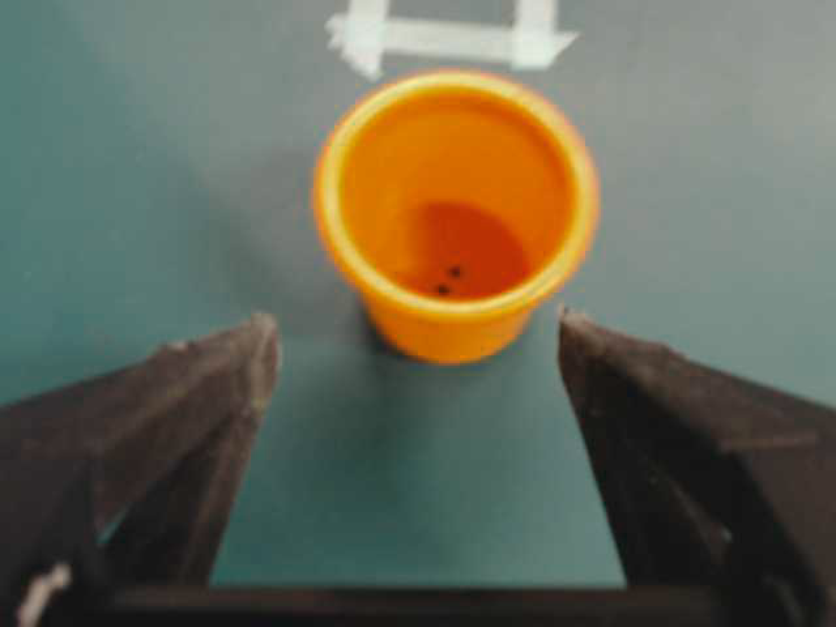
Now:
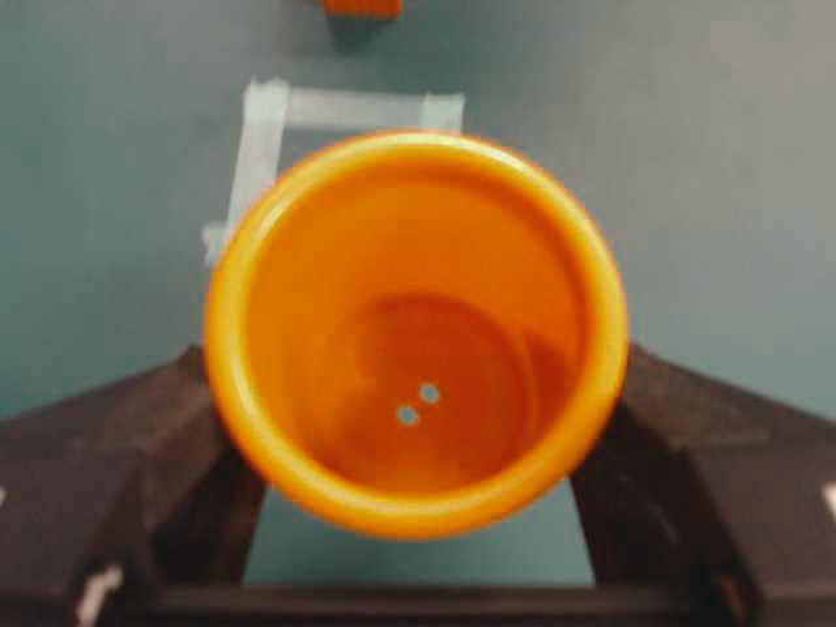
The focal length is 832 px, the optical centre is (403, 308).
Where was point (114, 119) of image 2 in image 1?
out of view
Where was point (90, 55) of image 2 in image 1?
out of view
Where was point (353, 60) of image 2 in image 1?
out of view
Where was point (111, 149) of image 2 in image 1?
out of view
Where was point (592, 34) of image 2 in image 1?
out of view
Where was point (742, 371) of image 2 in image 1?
[805, 149]
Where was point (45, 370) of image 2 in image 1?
[212, 130]
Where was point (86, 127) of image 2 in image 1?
out of view
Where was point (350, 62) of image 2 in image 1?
out of view
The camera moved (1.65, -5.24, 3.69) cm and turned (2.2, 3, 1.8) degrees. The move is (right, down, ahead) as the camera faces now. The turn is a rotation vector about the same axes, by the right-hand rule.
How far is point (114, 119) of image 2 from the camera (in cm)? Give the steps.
Same point in image 1: out of view, so can't triangulate
Estimated depth ≈ 21.7 cm
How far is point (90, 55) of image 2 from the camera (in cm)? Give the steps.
Same point in image 1: out of view, so can't triangulate
Estimated depth ≈ 22.4 cm
